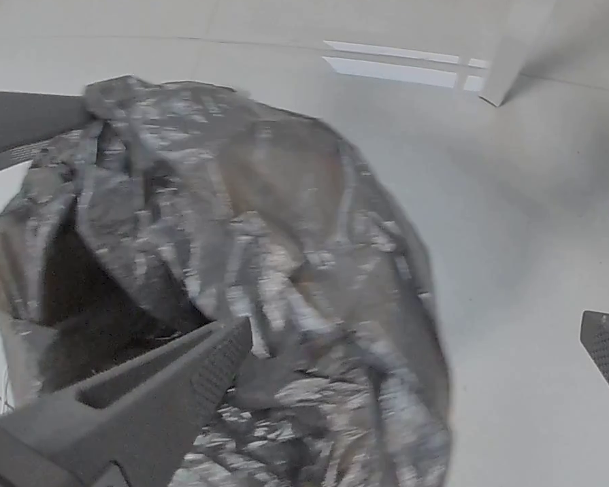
Distance from the spot at pixel (x=426, y=222) to the spot at pixel (x=536, y=86) (centimetres)? Answer: 19.5
What is the distance between the camera and the spot at pixel (x=536, y=86) (centimetres)? Answer: 29.3
what depth is the spot at pixel (x=527, y=279) at
(in centimetres) Answer: 32.0
Does the gap between the lens and the spot at pixel (x=387, y=11) exceed 60 cm? Answer: no
Could you estimate how far the spot at pixel (x=544, y=313) is from the camera (centimetres)? Answer: 31.7
Distance of the spot at pixel (x=467, y=298) from the lens (centimetres)? Answer: 34.3
Camera-to-spot at pixel (x=426, y=222) range (centimetres)? Answer: 34.9
How much distance lies between the spot at pixel (x=527, y=279) and the spot at pixel (x=232, y=59), point to point (centimetres)? Answer: 43.1
